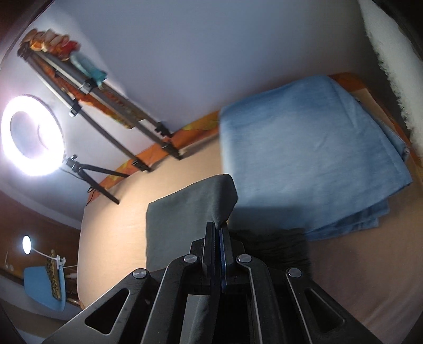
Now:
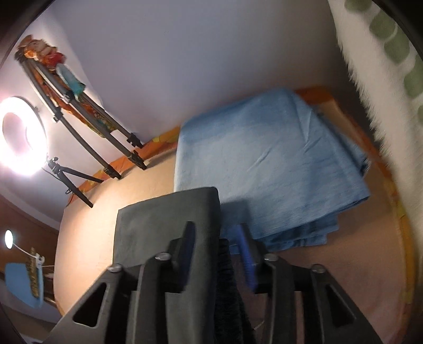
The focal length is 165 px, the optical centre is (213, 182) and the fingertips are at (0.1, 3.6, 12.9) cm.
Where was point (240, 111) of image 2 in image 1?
[285, 96]
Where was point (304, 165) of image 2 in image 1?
[360, 152]
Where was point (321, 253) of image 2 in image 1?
[372, 235]
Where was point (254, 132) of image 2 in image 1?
[305, 117]
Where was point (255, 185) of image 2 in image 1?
[319, 171]
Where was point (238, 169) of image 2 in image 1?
[298, 155]
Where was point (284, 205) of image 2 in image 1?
[348, 191]
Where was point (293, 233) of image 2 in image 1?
[354, 218]
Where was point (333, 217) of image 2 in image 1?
[385, 201]
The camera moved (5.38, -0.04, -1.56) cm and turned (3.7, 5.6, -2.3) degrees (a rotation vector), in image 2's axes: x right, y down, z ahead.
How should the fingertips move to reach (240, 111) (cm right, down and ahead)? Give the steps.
In image 1: (285, 96)
Lens distortion: too large to triangulate
Depth by eye ≈ 25.8 cm
Right of the camera ≈ 4.6 cm
Down from the camera ≈ -12.0 cm
Offset = (right, down, depth) - fingertips = (4.6, -12.0, 25.8) - (0.1, 3.6, 12.9) = (4.5, -15.6, 12.9) cm
Between the fingers? no
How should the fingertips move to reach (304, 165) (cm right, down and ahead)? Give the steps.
In image 1: (360, 152)
Lens distortion: too large to triangulate
Depth by eye ≈ 16.6 cm
Right of the camera ≈ 10.4 cm
Down from the camera ≈ -1.9 cm
Offset = (right, down, depth) - fingertips = (10.4, -1.9, 16.6) - (0.1, 3.6, 12.9) = (10.3, -5.5, 3.7) cm
Between the fingers? no
